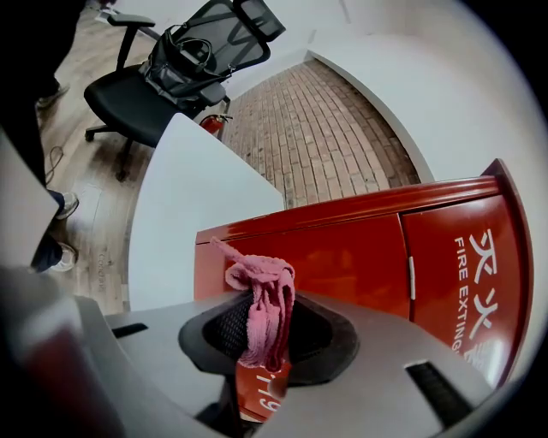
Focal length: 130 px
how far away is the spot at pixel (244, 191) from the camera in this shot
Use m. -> 0.417 m
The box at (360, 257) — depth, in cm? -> 10.0 cm
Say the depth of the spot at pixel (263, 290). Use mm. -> 86 mm
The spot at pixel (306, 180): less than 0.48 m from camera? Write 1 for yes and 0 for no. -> 0
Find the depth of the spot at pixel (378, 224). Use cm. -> 9.8 cm
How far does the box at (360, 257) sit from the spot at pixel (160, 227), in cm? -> 28.3 cm
